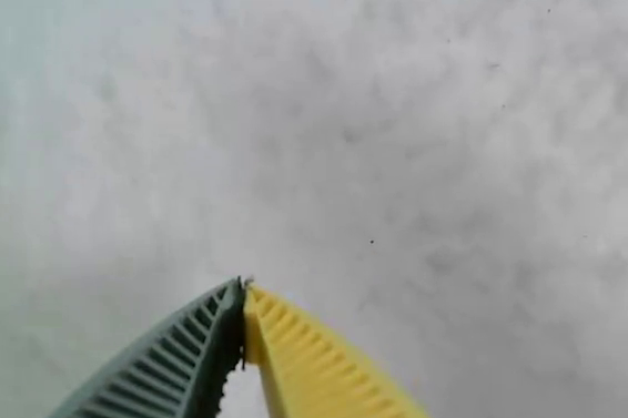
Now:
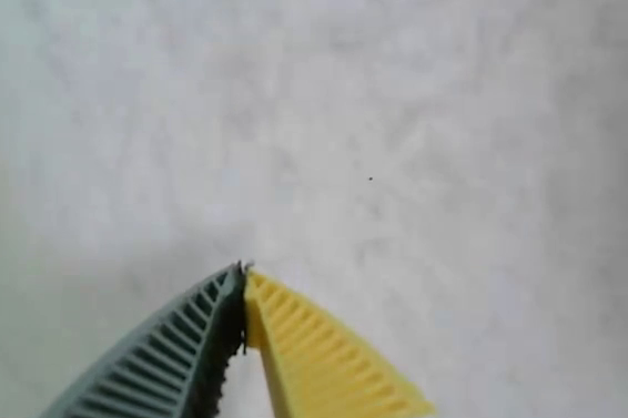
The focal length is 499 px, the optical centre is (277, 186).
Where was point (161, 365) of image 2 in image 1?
on the gripper
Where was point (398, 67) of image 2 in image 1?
[398, 134]
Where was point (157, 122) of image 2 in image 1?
[200, 172]
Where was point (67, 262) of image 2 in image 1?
[121, 284]
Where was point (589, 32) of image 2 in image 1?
[555, 112]
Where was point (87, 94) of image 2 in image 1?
[144, 148]
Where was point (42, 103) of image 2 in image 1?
[107, 153]
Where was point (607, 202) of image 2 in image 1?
[569, 251]
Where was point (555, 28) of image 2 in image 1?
[526, 107]
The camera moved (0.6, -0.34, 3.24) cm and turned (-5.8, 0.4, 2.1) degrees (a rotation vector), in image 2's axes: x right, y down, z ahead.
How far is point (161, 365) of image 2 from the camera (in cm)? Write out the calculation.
Match in image 1: it moves with the camera, so can't triangulate
Depth by eye ≈ 9.6 cm
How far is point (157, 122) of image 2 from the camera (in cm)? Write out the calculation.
Match in image 1: (200, 172)
Lens distortion: small
Without the rotation = (200, 172) rotated by (5.8, -0.4, -2.1) degrees = (194, 124)
Shift in x = 194 - 157 = 37 px
Pixels from centre = 194 - 277 = -83 px
Depth = (focal length * move right - pixels from centre * move ahead) / shift = (499 * 0.6 - (-83) * 3.24) / 37 = (299.4 - (-268.92)) / 37 = 568.32 / 37 = 15.4 cm
